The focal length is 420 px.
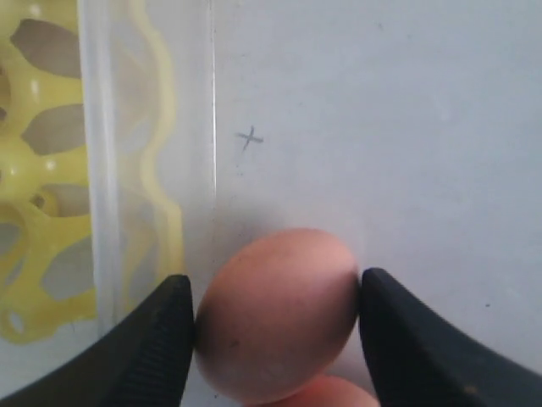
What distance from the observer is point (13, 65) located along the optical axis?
12.3cm

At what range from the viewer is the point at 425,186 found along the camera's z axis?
0.136 m

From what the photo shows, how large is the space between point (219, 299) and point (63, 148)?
68 millimetres

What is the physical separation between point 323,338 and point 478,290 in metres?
0.063

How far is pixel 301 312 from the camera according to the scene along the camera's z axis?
0.344 feet

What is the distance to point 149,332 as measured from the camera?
85mm

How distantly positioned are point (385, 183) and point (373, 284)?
1.73 inches

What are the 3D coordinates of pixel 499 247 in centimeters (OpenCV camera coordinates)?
(7.3, 1.9, 13.4)

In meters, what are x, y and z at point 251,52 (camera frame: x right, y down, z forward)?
(-0.006, -0.045, 0.140)

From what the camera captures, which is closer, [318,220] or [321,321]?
[321,321]

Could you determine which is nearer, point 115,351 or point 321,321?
point 115,351

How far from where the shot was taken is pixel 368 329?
0.356 feet

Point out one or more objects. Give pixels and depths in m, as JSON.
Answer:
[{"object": "yellow lattice", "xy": [51, 170], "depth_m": 0.123}]

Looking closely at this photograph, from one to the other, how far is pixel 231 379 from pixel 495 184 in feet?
0.318

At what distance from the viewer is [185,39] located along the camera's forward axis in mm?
138

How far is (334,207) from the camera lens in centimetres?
14.4

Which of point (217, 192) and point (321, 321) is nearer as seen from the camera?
point (321, 321)

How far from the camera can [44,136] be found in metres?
0.128
